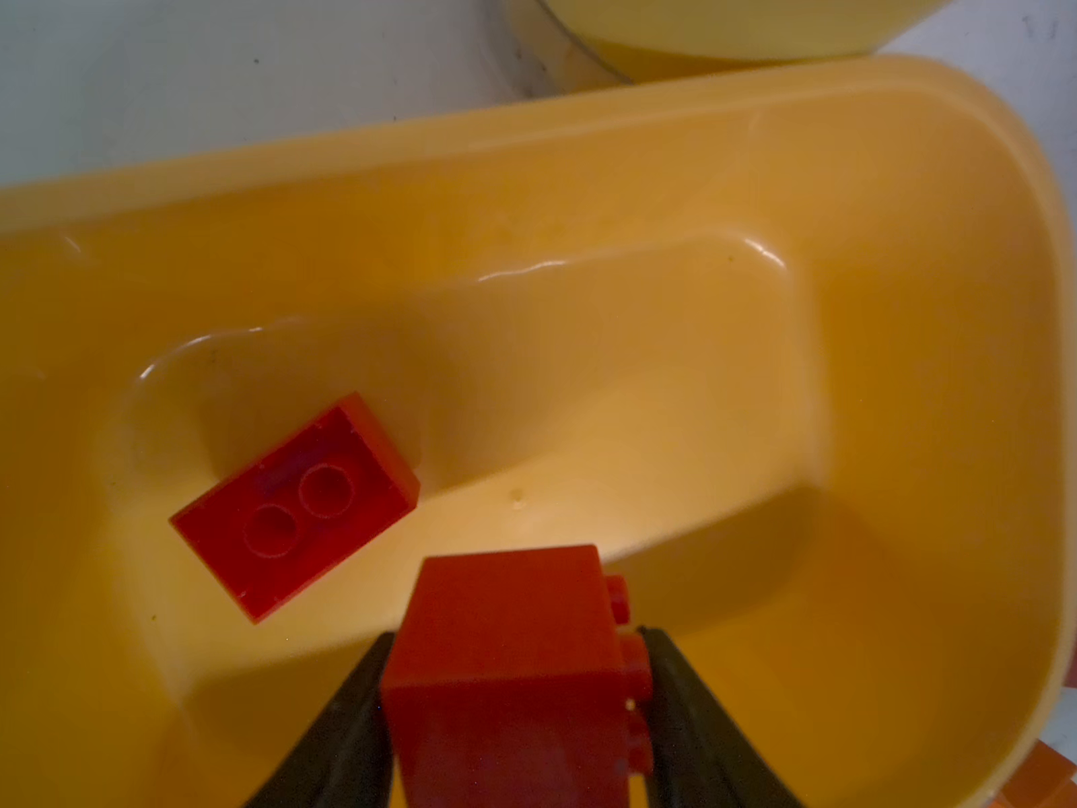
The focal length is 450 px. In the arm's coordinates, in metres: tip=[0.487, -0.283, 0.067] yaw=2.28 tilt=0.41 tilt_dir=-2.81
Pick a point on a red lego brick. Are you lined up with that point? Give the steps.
Red lego brick: at (503, 600)
Spot straight below the gripper: (521, 661)
Error right in the picture ≈ -0.005 m
Error up in the picture ≈ 0.016 m
Picture right, in the arm's axes = (cos(yaw), sin(yaw)) = (cos(2.28), sin(2.28)) = (-0.651, 0.759)
Picture up, in the arm's axes = (-sin(yaw), cos(yaw)) = (-0.759, -0.651)
Move = error right * picture right + error up * picture up = -0.005 * (-0.651, 0.759) + 0.016 * (-0.759, -0.651) = (-0.009, -0.014) m
Goal = tip + move = (0.487, -0.283) + (-0.009, -0.014) = (0.478, -0.297) m
Length of the move = sqrt((-0.009)^2 + (-0.014)^2) = 0.017 m
Lined up (within 0.02 m)? 0.017 < 0.02, so yes
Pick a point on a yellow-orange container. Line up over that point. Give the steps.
Yellow-orange container: at (900, 351)
Spot straight below the gripper: (521, 661)
Error right in the picture ≈ 0.113 m
Error up in the picture ≈ 0.060 m
Picture right, in the arm's axes = (cos(yaw), sin(yaw)) = (cos(2.28), sin(2.28)) = (-0.651, 0.759)
Picture up, in the arm's axes = (-sin(yaw), cos(yaw)) = (-0.759, -0.651)
Move = error right * picture right + error up * picture up = 0.113 * (-0.651, 0.759) + 0.060 * (-0.759, -0.651) = (-0.119, 0.047) m
Goal = tip + move = (0.487, -0.283) + (-0.119, 0.047) = (0.368, -0.236) m
Length of the move = sqrt((-0.119)^2 + 0.047^2) = 0.128 m
Already lined up (within 0.02 m)? 0.128 >= 0.02, so no
